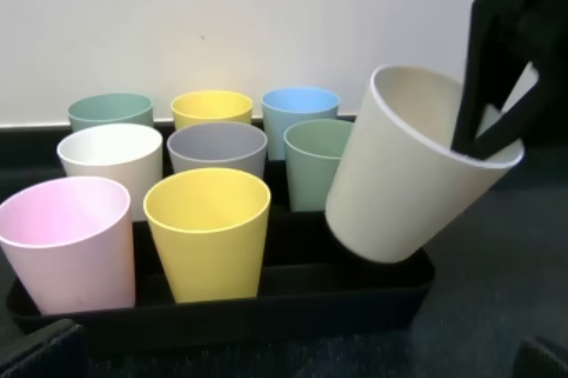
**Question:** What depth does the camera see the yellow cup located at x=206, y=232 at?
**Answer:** 9.3 inches

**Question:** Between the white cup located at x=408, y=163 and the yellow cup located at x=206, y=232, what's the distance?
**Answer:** 4.3 inches

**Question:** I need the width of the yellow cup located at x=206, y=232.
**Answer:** 2.5 inches

